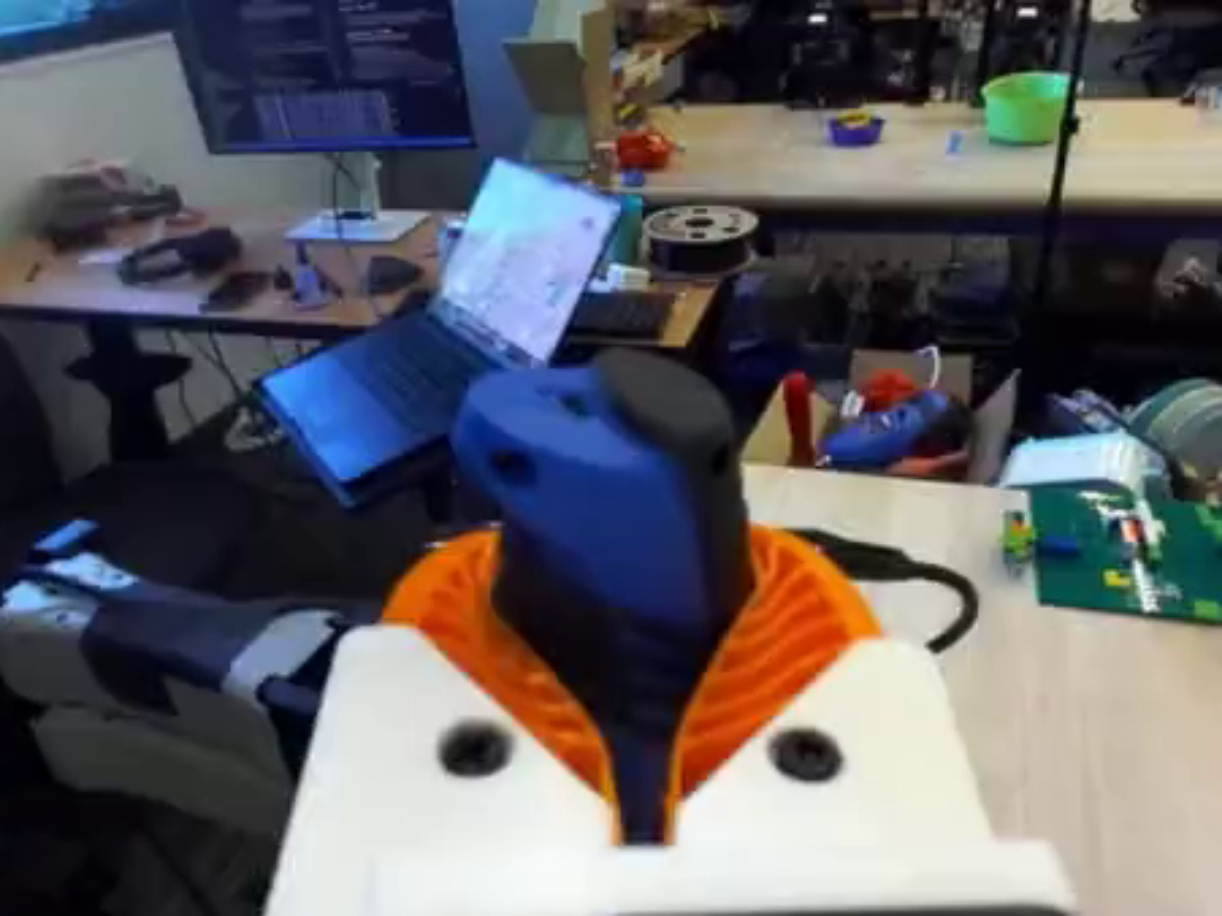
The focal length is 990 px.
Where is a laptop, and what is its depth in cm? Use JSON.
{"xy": [361, 405], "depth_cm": 109.9}
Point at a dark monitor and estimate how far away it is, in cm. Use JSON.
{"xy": [323, 77], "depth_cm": 183.4}
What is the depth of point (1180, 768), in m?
0.577
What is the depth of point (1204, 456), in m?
0.943
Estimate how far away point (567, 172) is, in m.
2.194
